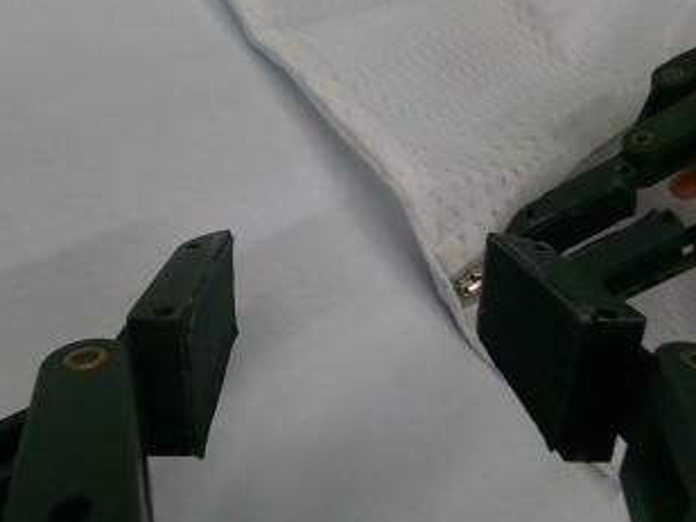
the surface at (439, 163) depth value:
6.8 inches.
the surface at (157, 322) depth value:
2.7 inches.
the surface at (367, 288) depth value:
6.0 inches.
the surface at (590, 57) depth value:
9.4 inches.
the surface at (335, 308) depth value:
5.7 inches.
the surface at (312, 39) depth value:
7.0 inches.
